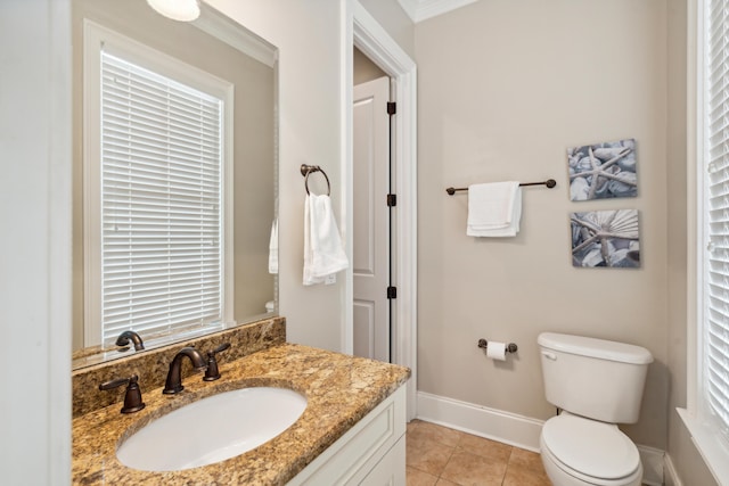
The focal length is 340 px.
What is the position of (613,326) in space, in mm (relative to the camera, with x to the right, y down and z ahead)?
(1276, 426, 1766)

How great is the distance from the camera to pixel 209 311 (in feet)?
3.49

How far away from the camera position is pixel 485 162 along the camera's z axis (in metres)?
2.08

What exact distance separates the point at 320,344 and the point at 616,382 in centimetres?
135

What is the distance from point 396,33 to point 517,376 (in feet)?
7.08

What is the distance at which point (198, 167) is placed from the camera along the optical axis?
104 cm

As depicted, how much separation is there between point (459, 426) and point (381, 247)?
123cm

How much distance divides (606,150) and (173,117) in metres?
1.93

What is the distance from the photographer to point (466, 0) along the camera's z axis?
2117 mm

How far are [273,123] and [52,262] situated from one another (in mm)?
1067

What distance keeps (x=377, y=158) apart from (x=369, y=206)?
0.32 metres

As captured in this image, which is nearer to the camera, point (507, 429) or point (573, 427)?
point (573, 427)

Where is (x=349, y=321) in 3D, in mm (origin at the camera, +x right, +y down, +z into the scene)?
(-72, 368, 1612)

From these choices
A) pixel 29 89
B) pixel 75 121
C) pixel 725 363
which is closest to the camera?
pixel 29 89

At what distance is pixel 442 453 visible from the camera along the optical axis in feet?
6.36

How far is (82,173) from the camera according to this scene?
787 mm

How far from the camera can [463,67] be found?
215 cm

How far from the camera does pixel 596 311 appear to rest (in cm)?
180

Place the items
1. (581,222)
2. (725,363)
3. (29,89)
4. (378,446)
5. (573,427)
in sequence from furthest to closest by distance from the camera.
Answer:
(581,222)
(573,427)
(725,363)
(378,446)
(29,89)

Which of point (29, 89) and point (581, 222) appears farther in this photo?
point (581, 222)

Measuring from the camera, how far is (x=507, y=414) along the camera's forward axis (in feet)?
6.68

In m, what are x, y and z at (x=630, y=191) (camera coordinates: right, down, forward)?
(1.31, -0.25, 1.70)

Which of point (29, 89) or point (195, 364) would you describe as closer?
point (29, 89)
